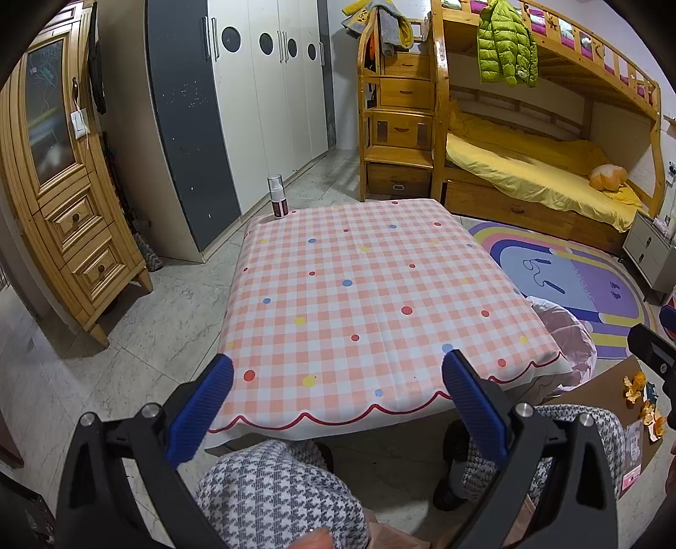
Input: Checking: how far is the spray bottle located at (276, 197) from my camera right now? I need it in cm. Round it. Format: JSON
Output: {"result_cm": 53}
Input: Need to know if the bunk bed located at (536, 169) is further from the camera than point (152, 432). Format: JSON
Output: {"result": true}
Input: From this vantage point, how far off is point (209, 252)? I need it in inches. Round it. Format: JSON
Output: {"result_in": 47}
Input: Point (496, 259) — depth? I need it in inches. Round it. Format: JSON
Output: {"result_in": 43}
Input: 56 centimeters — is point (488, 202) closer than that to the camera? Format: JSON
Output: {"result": false}
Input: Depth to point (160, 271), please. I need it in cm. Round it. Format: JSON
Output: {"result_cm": 118}
